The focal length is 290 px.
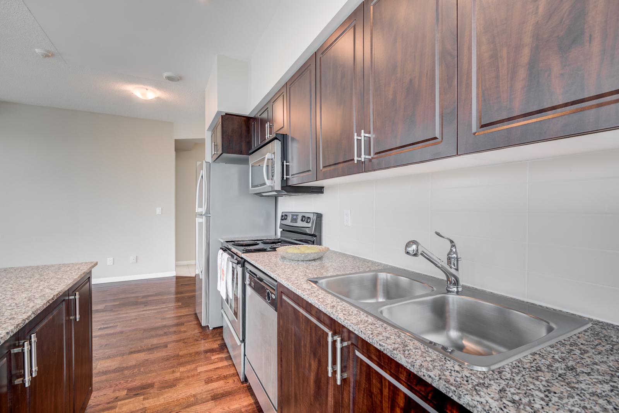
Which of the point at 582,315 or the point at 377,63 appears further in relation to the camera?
the point at 377,63

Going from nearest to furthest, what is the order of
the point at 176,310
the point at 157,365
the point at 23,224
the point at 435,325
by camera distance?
the point at 435,325 → the point at 157,365 → the point at 176,310 → the point at 23,224

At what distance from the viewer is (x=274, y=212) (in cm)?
311

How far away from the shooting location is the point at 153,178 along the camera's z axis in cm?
488

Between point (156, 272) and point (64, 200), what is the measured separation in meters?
1.71

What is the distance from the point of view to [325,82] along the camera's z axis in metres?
1.58

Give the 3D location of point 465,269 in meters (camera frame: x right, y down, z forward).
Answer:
(0.64, 0.26, 1.20)

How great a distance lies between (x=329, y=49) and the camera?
1.54m

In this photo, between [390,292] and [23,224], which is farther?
[23,224]

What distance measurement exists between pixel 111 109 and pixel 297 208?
366 centimetres

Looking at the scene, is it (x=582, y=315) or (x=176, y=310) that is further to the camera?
(x=176, y=310)

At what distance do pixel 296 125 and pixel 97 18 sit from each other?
1.93 m

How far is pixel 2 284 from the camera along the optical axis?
1.27 meters

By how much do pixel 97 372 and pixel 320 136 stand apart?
7.60 feet

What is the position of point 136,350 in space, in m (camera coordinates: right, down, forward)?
(-1.46, 1.21, 2.46)

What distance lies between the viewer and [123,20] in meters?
2.36

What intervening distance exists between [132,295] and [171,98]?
2739 millimetres

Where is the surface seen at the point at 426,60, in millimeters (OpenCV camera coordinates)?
(383, -480, 958)

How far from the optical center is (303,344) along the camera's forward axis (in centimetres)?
116

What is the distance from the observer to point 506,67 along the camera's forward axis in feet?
2.42

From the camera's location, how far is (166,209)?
4.97 metres

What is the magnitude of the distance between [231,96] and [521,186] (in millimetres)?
2690

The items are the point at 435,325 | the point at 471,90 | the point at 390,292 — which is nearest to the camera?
the point at 471,90
